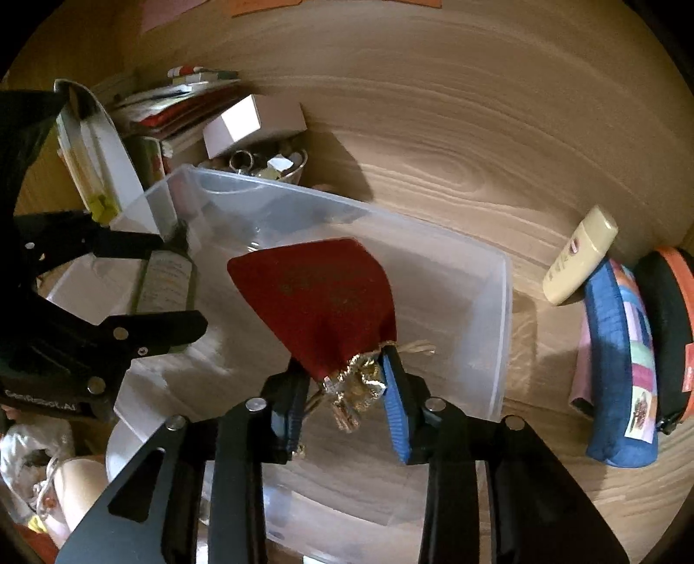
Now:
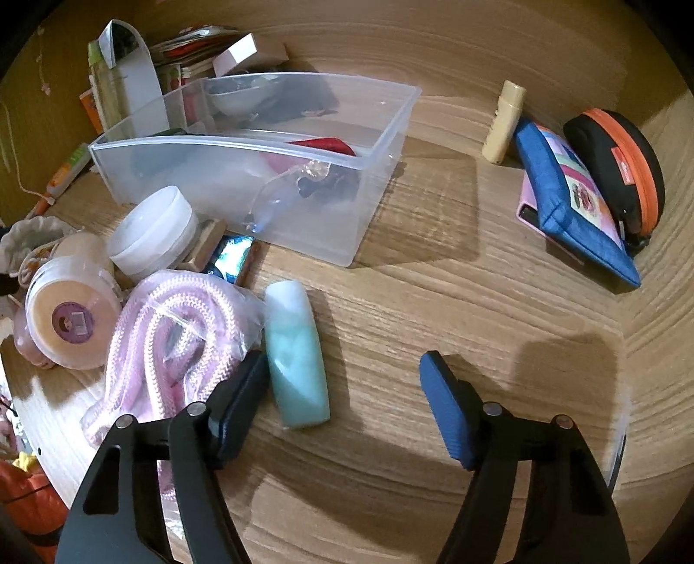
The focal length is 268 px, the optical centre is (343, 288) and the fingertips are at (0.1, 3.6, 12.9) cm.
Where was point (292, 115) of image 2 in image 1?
[311, 221]
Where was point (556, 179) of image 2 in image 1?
[622, 400]
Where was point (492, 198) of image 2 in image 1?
[546, 380]
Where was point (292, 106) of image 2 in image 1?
[311, 211]
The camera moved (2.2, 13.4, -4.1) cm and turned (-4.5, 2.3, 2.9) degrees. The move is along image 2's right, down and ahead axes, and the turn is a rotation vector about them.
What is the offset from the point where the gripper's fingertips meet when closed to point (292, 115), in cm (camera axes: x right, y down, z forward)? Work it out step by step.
Match in image 1: (311, 221)
Lens distortion: too large to triangulate
Depth ≈ 23.4 cm
Right of the camera ≈ -5.3 cm
Down from the camera ≈ -18.0 cm
Offset = (right, down, depth) - fingertips = (-5.3, -18.0, 23.4) - (0.1, 3.6, 12.9) = (-5.4, -21.6, 10.5) cm
If I closed now, would that point be between the fingertips? no
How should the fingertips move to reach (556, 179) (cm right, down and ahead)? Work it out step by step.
Match in image 1: (622, 400)
Lens distortion: too large to triangulate
Depth ≈ 13.8 cm
Right of the camera ≈ 15.6 cm
Down from the camera ≈ -7.9 cm
Offset = (right, down, depth) - fingertips = (15.6, -7.9, 13.8) - (0.1, 3.6, 12.9) = (15.5, -11.5, 0.9) cm
If I closed now, would that point be between the fingertips? no
